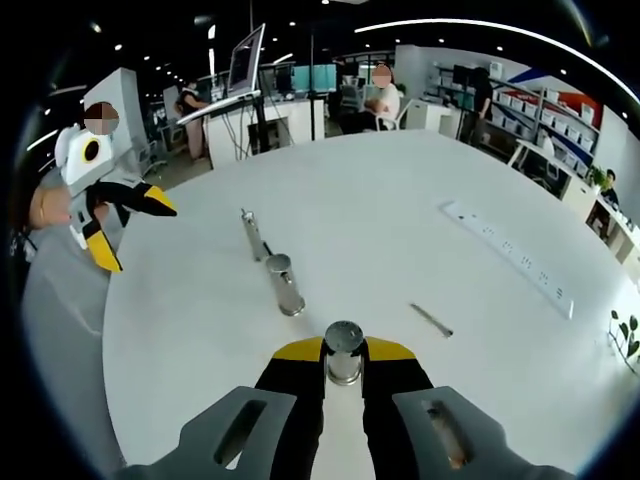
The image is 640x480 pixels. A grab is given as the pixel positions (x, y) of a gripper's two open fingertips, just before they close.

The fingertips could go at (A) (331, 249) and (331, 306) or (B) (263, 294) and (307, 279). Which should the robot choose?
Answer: B

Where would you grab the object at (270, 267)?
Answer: [[262, 292], [307, 279]]

